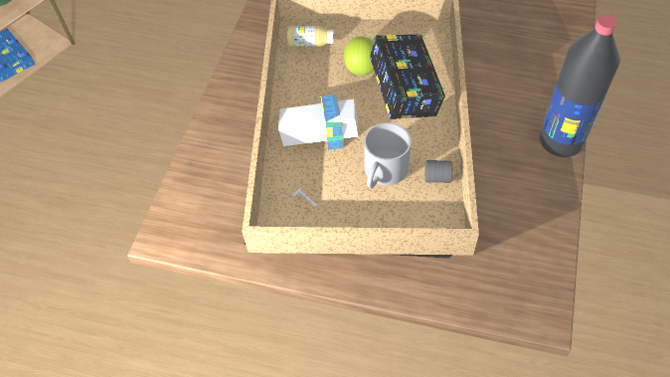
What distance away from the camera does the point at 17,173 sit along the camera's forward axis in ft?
8.05

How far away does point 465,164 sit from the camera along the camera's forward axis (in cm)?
125.5

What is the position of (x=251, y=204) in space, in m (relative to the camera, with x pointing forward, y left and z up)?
(1.210, 0.145, -0.028)

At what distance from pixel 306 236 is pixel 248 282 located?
5.37 inches

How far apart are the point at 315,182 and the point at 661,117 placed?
67.59 inches

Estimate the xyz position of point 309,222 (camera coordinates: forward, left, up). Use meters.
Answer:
(1.269, 0.046, -0.062)

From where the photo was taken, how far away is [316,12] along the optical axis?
1542 millimetres

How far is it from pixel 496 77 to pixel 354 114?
349mm

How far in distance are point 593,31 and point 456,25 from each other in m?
0.37

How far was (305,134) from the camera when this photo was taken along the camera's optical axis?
1329mm

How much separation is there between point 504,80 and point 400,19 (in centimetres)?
27.8

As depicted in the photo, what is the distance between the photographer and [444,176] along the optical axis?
127.5cm

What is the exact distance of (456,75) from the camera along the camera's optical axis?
1402mm

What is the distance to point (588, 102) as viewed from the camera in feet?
3.92

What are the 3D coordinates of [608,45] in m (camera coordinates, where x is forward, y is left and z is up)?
(1.113, -0.447, 0.234)

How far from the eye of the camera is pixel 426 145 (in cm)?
135.4

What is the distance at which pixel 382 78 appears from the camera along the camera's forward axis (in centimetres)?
133.8
